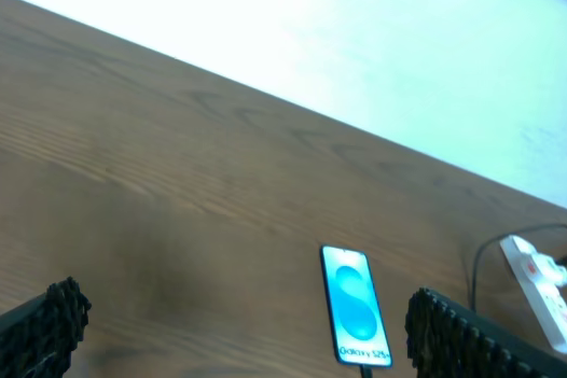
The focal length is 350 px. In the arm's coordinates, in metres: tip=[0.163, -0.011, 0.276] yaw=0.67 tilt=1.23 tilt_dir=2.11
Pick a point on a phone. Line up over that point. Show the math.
Phone: at (359, 336)
Spot straight below the gripper: below the image
Offset right in the image ~ 0.256 m
Offset up in the image ~ 0.117 m
Image right, in the arm's axes = (cos(yaw), sin(yaw)) = (cos(0.67), sin(0.67)) = (0.784, 0.621)
Image up, in the arm's axes = (-sin(yaw), cos(yaw)) = (-0.621, 0.784)
Move = offset right * image right + offset up * image up = 0.256 * (0.784, 0.621) + 0.117 * (-0.621, 0.784) = (0.128, 0.251) m
New position = tip + move = (0.163, -0.011) + (0.128, 0.251) = (0.291, 0.240) m
Distance to move = sqrt(0.128**2 + 0.251**2) = 0.282 m
Lined up before moving (within 0.02 m)? 0.282 >= 0.02, so no
